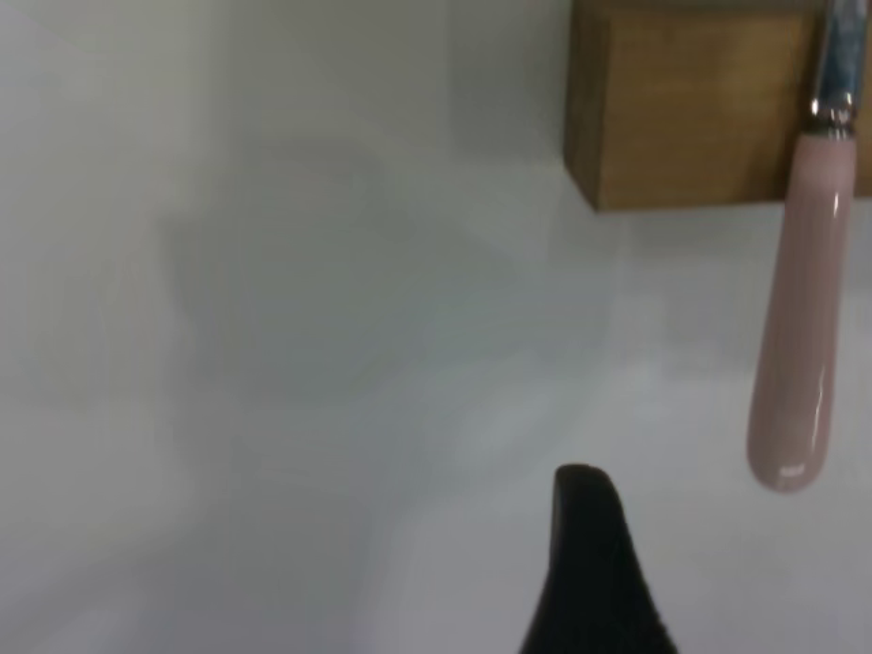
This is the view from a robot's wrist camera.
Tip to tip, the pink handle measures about 5.8 cm.
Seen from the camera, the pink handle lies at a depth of 13.9 cm.
